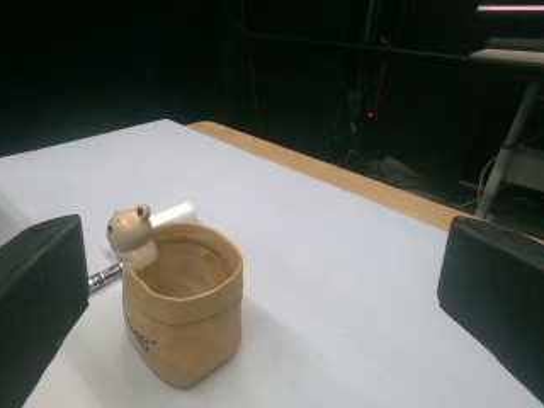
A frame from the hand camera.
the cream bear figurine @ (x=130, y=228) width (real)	23 mm
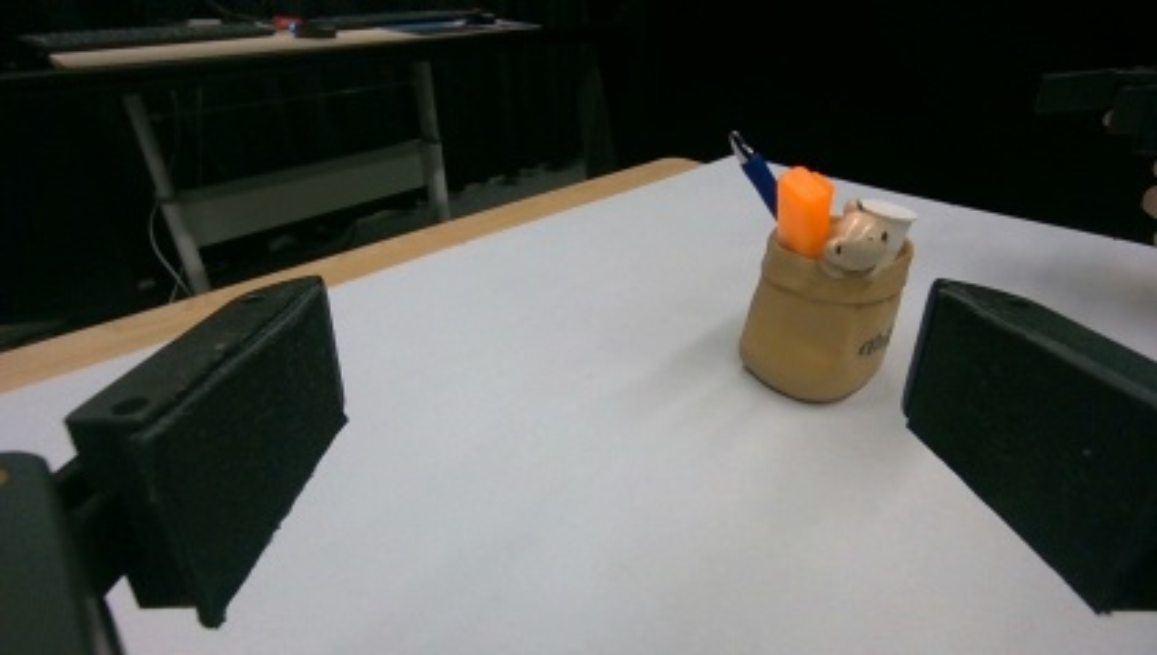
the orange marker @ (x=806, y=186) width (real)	22 mm
